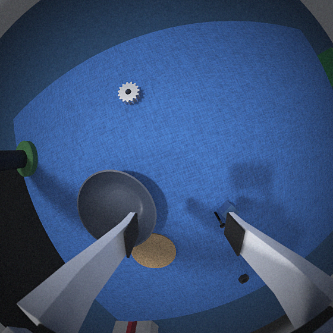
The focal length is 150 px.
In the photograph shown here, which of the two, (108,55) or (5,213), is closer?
(108,55)

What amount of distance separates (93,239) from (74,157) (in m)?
0.186

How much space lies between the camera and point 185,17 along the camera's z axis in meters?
1.048

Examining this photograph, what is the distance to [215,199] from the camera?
0.273 m

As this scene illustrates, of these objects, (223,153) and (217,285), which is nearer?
(223,153)

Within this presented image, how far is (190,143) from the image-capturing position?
0.264 metres

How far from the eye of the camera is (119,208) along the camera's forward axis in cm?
27.3

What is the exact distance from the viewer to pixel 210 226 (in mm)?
279

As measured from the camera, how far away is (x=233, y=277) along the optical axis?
0.294m

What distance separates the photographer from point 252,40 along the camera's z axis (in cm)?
23.7

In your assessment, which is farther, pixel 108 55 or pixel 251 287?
pixel 251 287

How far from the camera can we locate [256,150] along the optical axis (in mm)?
263

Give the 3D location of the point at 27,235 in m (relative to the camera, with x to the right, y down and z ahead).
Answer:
(-0.554, 0.274, 0.372)

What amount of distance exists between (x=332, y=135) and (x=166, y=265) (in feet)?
1.983

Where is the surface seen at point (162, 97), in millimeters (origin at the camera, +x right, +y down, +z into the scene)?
(-8, -127, 256)

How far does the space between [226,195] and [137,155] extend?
0.604 ft

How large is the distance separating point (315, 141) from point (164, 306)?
63.1 cm
